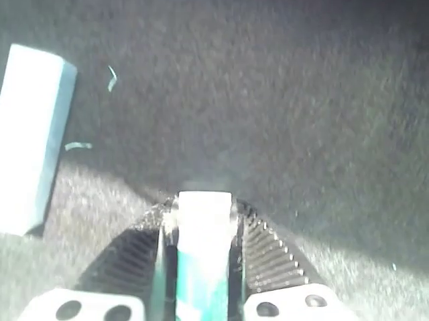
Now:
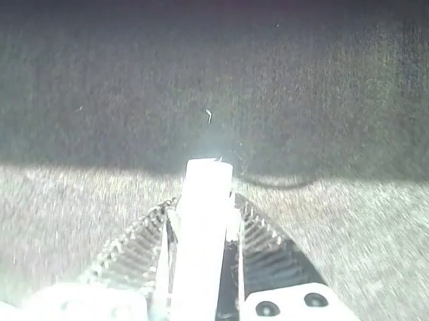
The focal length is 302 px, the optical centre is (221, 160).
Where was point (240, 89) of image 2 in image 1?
[175, 52]
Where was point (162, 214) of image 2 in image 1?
moved
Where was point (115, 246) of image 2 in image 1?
on the gripper
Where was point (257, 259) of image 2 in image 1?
moved
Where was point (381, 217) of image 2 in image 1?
hidden
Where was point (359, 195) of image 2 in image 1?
hidden
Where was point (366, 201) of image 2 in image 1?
hidden
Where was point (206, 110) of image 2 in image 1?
[111, 68]
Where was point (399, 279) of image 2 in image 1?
out of view
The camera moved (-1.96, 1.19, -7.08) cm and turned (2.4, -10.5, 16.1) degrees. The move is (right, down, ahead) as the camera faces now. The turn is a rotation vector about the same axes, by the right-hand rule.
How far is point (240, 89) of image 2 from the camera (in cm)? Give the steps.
Same point in image 1: (175, 52)
Lens distortion: small
Corrected for the turn = (175, 52) rotated by (-2.4, 10.5, -16.1) degrees = (205, 77)
Shift in x = 205 - 240 = -35 px
Pixels from centre = 205 - 221 = -16 px
Depth = (focal length * move right - pixels from centre * move ahead) / shift = (302 * (-1.96) - (-16) * (-7.08)) / (-35) = (-591.92 - 113.28) / (-35) = -705.2 / (-35) = 20.1 cm
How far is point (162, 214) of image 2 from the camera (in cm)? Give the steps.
Same point in image 1: it moved, so can't triangulate
Depth: about 12.7 cm
